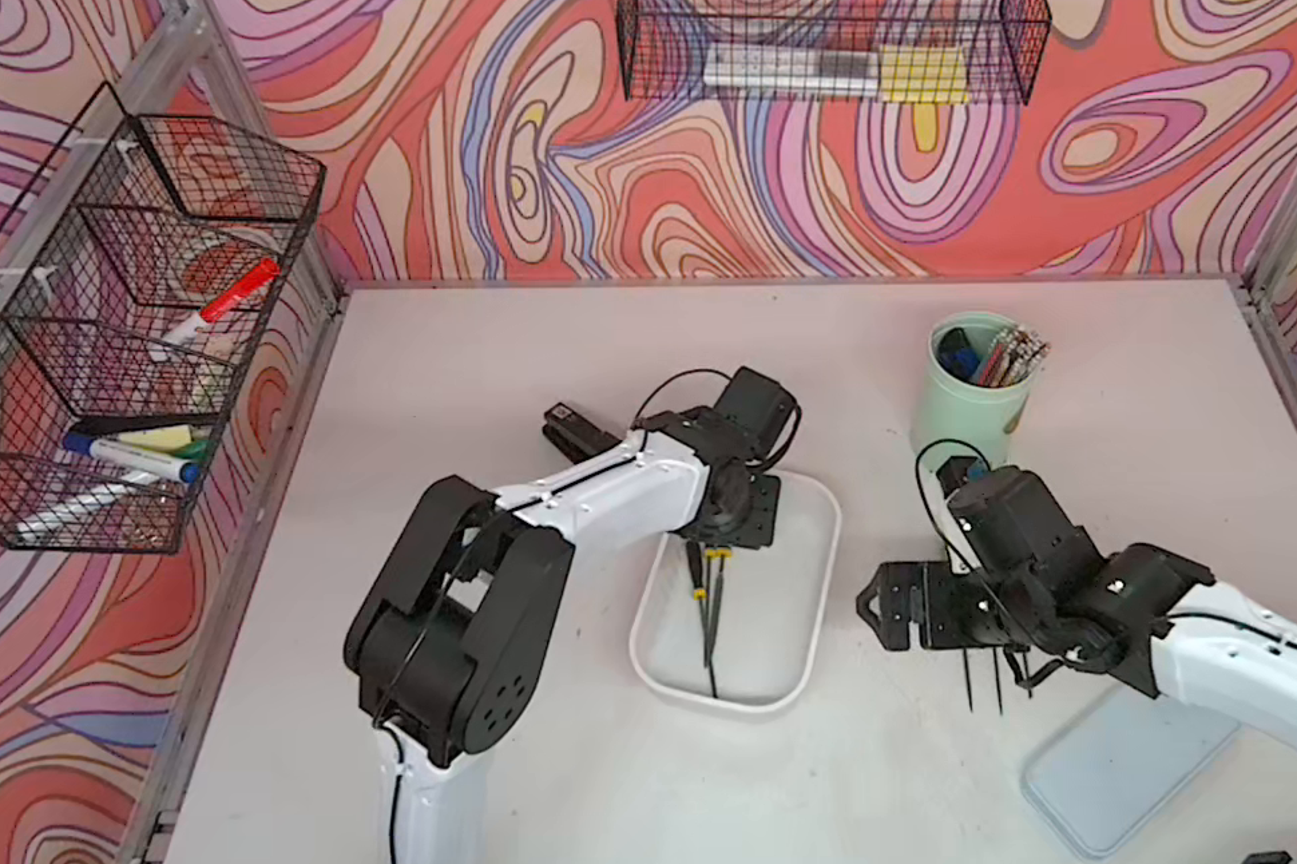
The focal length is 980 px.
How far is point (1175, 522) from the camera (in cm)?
101.7
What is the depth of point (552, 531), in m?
0.550
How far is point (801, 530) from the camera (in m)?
1.012
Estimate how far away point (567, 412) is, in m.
1.061
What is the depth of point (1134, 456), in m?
1.067
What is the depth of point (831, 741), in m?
0.879
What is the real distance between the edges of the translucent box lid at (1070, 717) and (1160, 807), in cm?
9.6
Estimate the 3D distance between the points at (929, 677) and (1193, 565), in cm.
37.0
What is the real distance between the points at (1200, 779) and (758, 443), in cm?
47.5
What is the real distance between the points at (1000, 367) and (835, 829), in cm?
43.6
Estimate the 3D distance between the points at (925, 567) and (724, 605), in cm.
27.3
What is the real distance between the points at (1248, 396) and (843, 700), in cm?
60.8
